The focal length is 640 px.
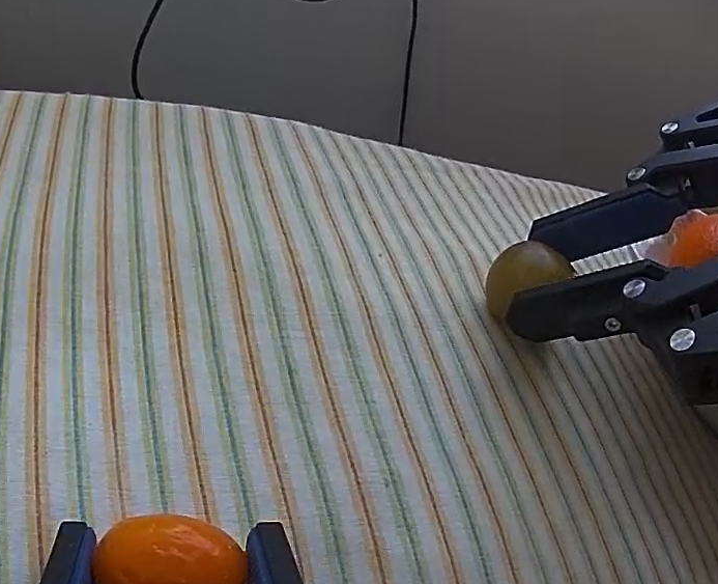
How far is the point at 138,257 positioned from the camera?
175 mm

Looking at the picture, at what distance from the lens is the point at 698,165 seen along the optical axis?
0.626 ft

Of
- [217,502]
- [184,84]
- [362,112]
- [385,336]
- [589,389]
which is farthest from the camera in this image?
[362,112]

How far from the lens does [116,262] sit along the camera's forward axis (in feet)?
0.558

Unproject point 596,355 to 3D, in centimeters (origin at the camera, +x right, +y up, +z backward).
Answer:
(9.1, -2.1, -22.9)

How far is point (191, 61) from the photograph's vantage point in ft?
1.393

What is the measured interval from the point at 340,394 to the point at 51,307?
0.258ft

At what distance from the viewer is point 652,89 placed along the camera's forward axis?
55.5 centimetres

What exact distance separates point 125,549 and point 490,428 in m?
0.112

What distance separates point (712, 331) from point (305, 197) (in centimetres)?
14.2

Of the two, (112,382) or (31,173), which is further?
(31,173)

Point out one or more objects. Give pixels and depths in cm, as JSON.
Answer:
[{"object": "small orange kumquat", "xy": [170, 576], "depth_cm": 9.7}]

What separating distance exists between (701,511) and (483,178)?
6.90 inches

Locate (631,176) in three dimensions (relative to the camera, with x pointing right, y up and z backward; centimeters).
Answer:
(9.7, 4.1, -20.6)

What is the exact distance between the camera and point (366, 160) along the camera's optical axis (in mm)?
268

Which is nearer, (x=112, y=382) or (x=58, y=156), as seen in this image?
(x=112, y=382)

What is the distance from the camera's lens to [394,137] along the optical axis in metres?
0.523

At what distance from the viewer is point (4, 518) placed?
106 millimetres
